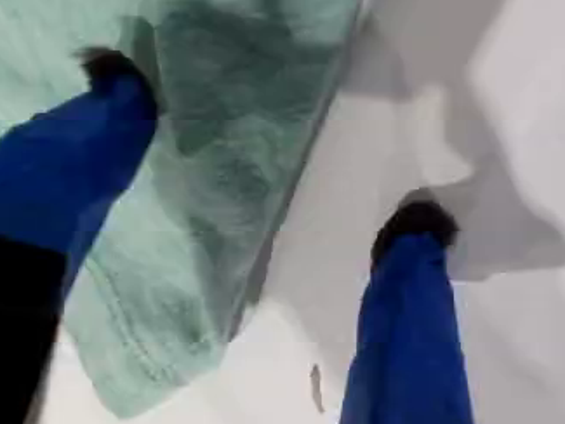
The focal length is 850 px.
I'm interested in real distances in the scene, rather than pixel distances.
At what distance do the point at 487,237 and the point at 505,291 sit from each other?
0.033 ft

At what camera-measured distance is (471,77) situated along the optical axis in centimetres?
12.1

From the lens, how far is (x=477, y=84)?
0.121m

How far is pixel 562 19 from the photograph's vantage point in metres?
0.112

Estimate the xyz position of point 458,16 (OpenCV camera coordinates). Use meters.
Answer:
(0.024, -0.027, 0.118)

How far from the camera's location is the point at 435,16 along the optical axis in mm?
120

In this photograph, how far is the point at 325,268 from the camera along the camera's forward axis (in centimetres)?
15.4

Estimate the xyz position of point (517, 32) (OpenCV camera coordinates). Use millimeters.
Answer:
(32, -24, 115)

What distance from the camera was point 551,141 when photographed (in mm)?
119

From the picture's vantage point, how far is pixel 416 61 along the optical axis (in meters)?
0.125

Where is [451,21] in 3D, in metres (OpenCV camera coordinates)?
(0.023, -0.026, 0.119)

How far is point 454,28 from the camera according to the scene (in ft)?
0.391

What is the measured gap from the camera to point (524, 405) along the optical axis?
5.72 inches

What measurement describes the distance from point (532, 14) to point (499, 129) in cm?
1.7
